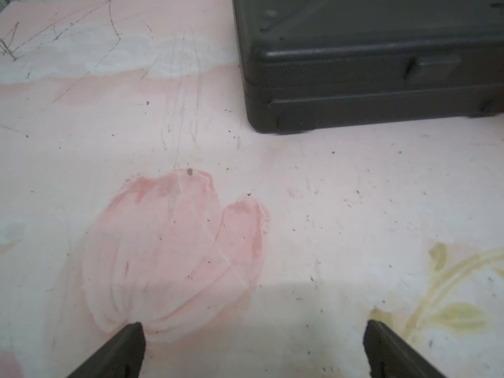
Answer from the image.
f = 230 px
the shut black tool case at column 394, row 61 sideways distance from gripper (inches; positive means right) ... 3
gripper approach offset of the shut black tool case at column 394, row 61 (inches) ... 4
